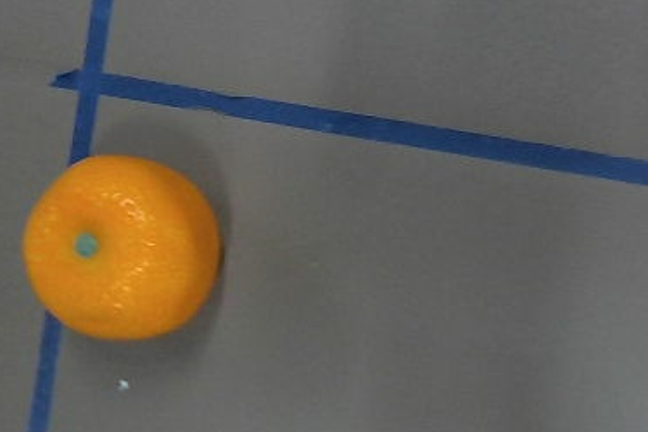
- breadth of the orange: 2.9 in
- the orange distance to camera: 11.9 in
